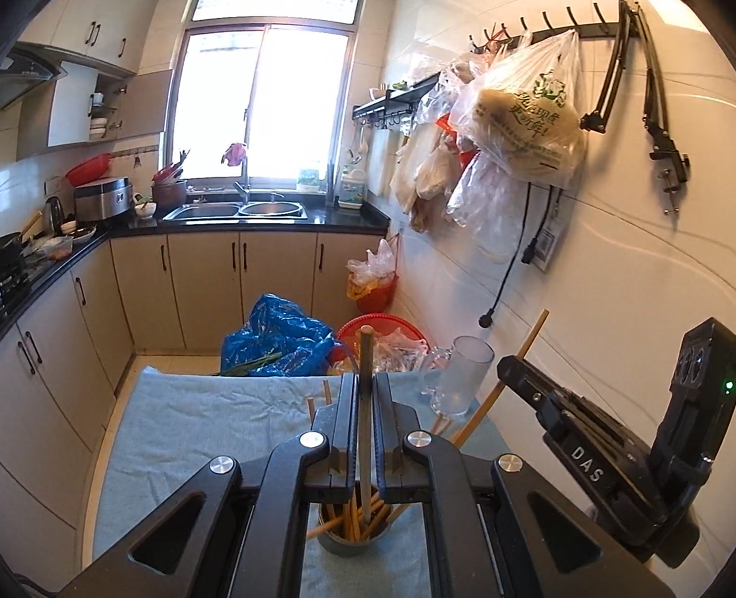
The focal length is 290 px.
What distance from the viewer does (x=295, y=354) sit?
0.701m

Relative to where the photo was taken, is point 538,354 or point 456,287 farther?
point 456,287

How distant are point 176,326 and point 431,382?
4.517 feet

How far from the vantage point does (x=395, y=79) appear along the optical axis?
4.126 feet

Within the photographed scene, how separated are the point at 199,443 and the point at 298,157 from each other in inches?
68.17

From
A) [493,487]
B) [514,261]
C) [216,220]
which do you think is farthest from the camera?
[216,220]

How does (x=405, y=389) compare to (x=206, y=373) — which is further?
(x=206, y=373)

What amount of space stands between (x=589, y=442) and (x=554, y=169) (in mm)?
488

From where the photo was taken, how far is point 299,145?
1.637 meters

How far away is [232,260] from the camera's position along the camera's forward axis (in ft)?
4.126

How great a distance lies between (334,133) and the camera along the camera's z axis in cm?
162.7

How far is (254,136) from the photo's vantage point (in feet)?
5.007

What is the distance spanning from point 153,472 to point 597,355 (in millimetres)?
769

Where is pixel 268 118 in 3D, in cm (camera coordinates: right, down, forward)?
(-61.5, -113.1, 149.8)

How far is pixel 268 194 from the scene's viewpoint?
1618 mm

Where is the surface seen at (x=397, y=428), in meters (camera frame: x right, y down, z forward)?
(0.010, 0.042, 0.087)

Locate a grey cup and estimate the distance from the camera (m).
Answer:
(352,547), 0.244 m

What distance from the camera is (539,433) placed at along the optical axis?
0.521m

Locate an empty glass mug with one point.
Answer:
[458,379]

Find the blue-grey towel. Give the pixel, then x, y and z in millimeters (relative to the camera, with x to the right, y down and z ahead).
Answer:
[197,417], at (-292, 201, 409)
